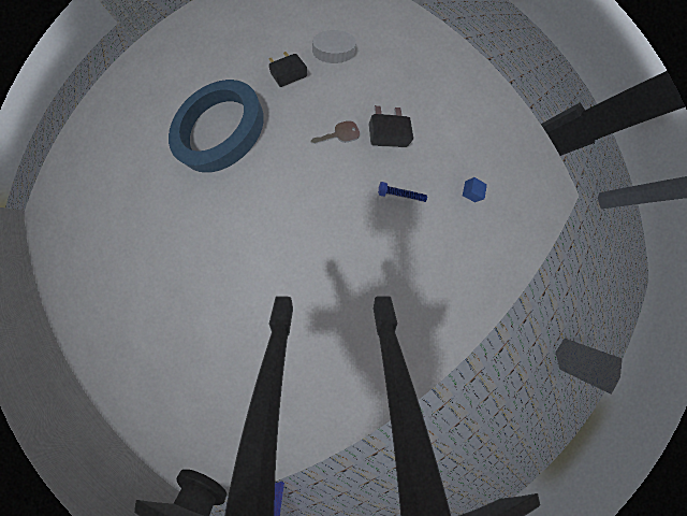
Q: Looking at this photo, what's the depth of the key at (341,133)? Measure in mm. Answer in JSON.
A: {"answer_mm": 211}
Q: What is the distance between the camera and the cap at (334,46)? Measure in mm. Answer in JSON.
A: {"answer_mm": 193}
Q: Estimate depth: the bolt at (400,192). Measure in mm. Answer in JSON.
A: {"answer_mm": 211}
Q: What's the range from the camera to the charger at (390,129)? Measure in mm. Answer in JSON.
A: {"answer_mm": 195}
Q: Between pixel (364,80) and the key at (341,133), what's the distance? Measure in mm. Answer in JSON.
A: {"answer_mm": 86}
Q: What's the camera's distance to pixel (81,247)? Measure in mm. Answer in JSON.
A: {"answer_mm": 185}
Q: Range to pixel (561,171)? Measure in mm. Answer in JSON.
A: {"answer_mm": 243}
